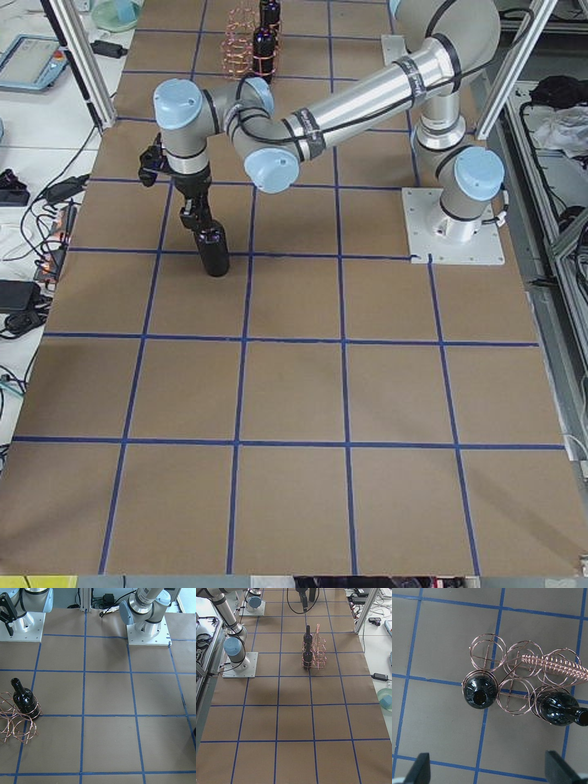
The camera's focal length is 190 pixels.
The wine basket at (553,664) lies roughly 5.6 inches from the fingertips.
